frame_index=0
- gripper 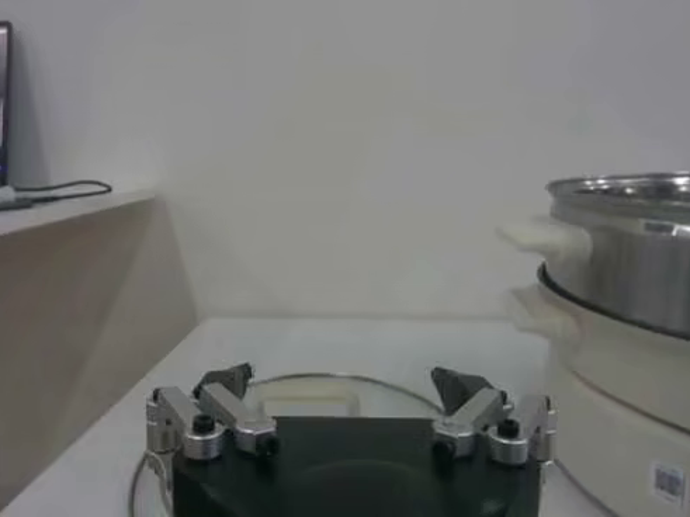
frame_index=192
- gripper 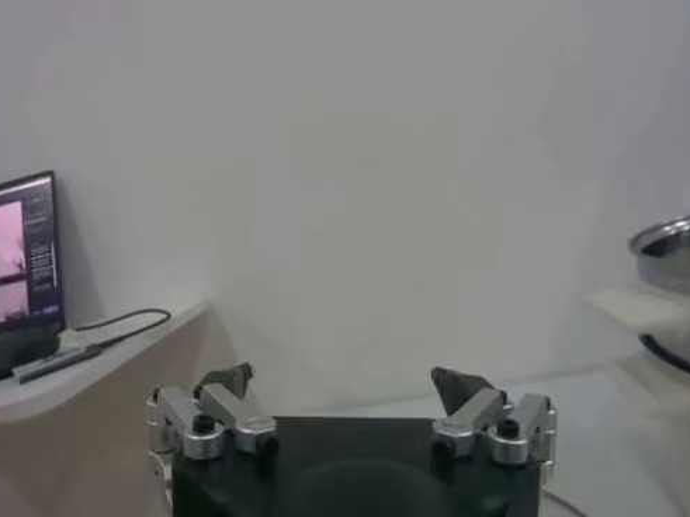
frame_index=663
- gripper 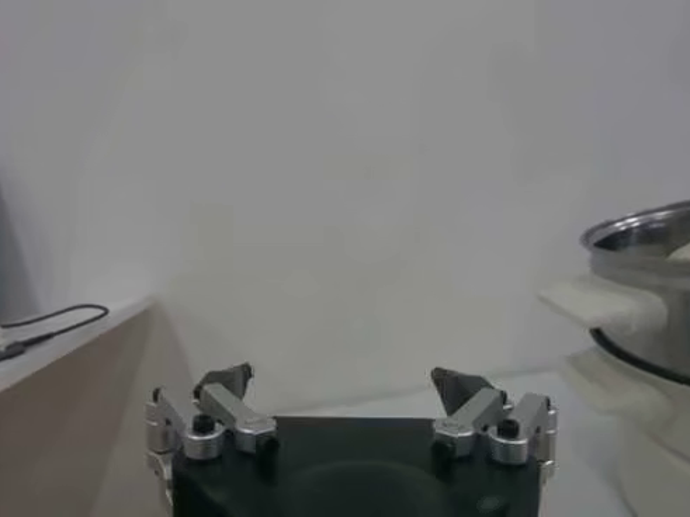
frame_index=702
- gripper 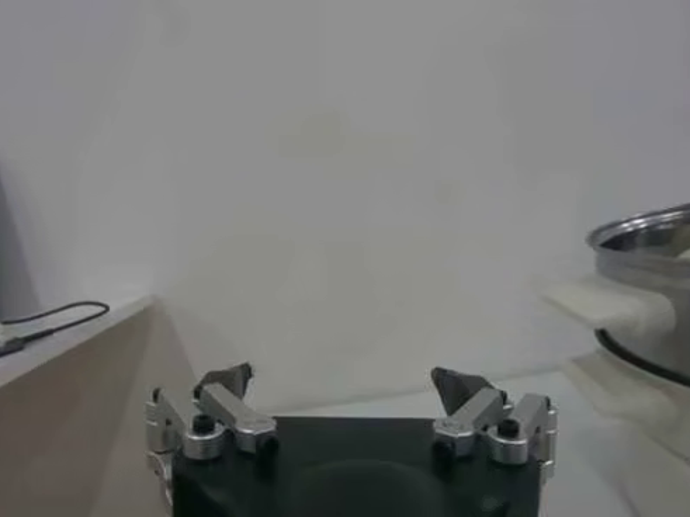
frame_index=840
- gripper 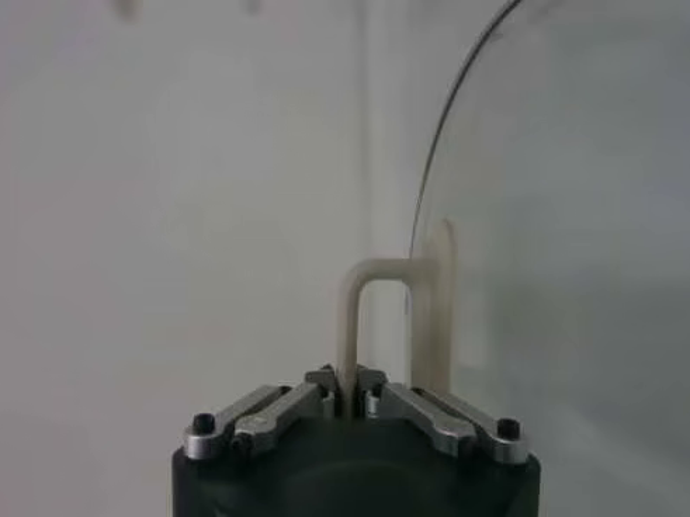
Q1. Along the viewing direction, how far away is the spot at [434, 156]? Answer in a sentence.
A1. That's 355 millimetres.

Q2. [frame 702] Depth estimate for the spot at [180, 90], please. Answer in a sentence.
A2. The camera is 630 millimetres from the spot at [180, 90].

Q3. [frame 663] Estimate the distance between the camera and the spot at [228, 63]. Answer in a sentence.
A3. That's 624 millimetres.

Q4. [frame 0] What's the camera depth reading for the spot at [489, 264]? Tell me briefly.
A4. Depth: 673 millimetres.

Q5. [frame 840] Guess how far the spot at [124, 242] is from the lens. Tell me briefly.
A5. Around 492 millimetres.

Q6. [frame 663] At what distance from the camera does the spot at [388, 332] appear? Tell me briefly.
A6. Roughly 652 millimetres.

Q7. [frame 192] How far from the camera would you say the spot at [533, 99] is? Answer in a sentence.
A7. It's roughly 614 millimetres from the lens.

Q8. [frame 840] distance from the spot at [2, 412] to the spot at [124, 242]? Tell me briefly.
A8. Straight line: 228 millimetres.

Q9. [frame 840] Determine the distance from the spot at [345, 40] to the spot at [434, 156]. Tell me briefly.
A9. Roughly 239 millimetres.

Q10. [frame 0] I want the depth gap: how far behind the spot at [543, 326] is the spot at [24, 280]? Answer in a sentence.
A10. I'd say 436 millimetres.

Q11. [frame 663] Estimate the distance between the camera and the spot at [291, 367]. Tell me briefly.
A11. Somewhere near 666 millimetres.

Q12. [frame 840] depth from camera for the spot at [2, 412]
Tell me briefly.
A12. Looks like 483 millimetres.

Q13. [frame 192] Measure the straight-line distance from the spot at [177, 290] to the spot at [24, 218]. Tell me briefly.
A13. ~274 millimetres

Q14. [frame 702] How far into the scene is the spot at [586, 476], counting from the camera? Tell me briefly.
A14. Looks like 424 millimetres.

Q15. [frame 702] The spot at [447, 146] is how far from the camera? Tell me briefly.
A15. Maybe 615 millimetres.

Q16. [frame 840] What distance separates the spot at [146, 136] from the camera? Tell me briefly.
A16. Depth: 492 millimetres.

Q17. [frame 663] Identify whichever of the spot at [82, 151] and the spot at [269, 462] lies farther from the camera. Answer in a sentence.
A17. That would be the spot at [82, 151].

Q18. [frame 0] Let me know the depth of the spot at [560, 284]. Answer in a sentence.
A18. I'd estimate 352 millimetres.

